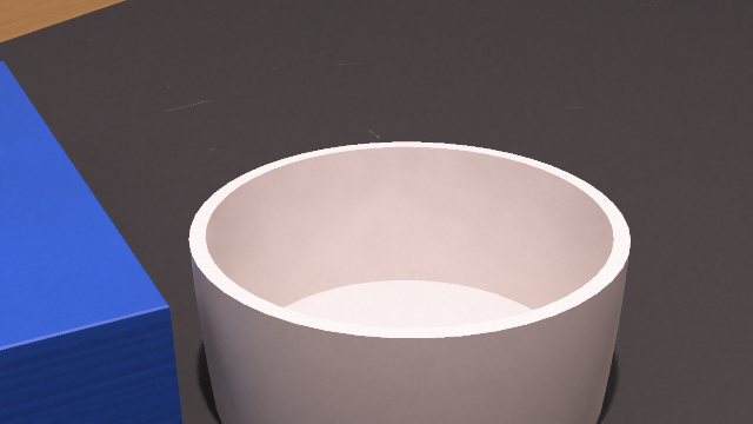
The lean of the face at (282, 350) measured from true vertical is 2°.
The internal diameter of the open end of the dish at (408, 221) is 9.9 cm.
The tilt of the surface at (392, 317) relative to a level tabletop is 0°.
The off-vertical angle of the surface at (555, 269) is 4°.
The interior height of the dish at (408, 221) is 4.3 cm.
